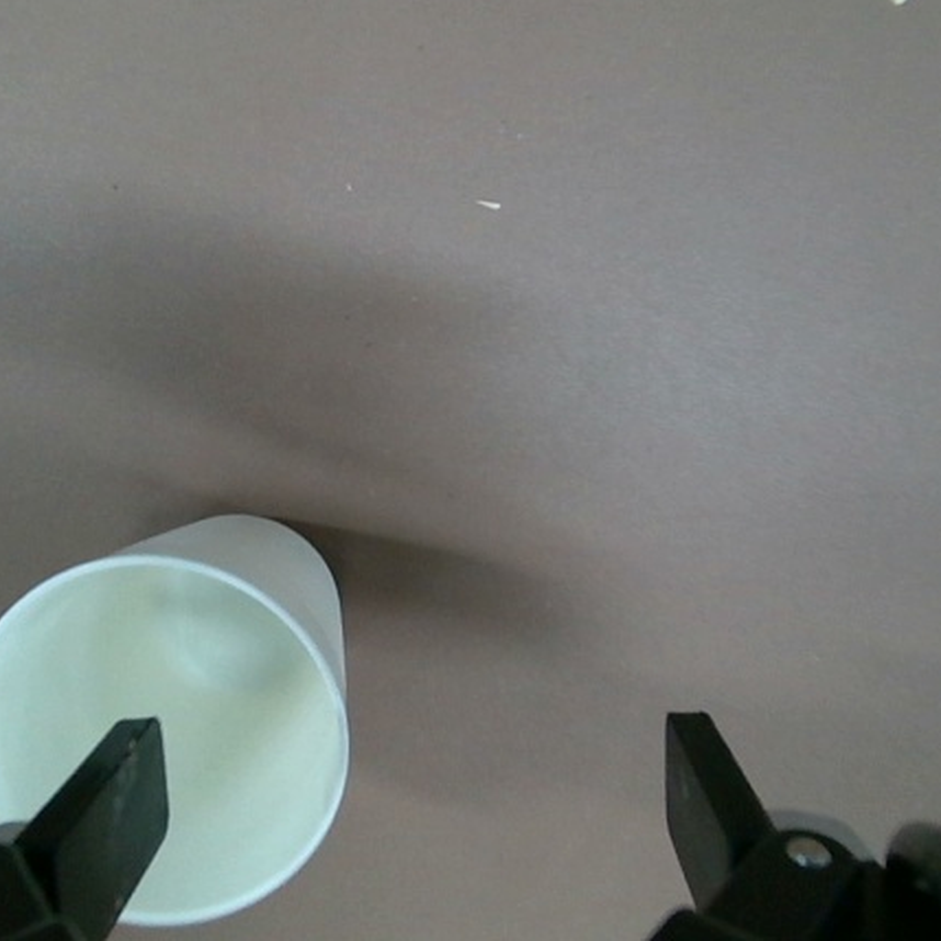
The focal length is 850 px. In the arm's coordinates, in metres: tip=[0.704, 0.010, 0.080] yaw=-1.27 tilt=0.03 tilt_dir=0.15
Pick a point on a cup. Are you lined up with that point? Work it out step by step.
Cup: pixel (205, 628)
Going straight down, the gripper lands at: (429, 601)
Offset right in the image ≈ -0.065 m
Offset up in the image ≈ -0.006 m
Image right, in the arm's axes = (cos(yaw), sin(yaw)) = (cos(-1.27), sin(-1.27)) = (0.296, -0.955)
Image up, in the arm's axes = (-sin(yaw), cos(yaw)) = (0.955, 0.296)
Move = offset right × image right + offset up × image up = -0.065 × (0.296, -0.955) + (-0.006) × (0.955, 0.296) = (-0.025, 0.060) m
Goal = tip + move = (0.704, 0.010) + (-0.025, 0.060) = (0.679, 0.070) m
Distance to move = √((-0.025)² + 0.060²) = 0.065 m
Lined up (within 0.02 m)? 0.065 ≥ 0.02, so no
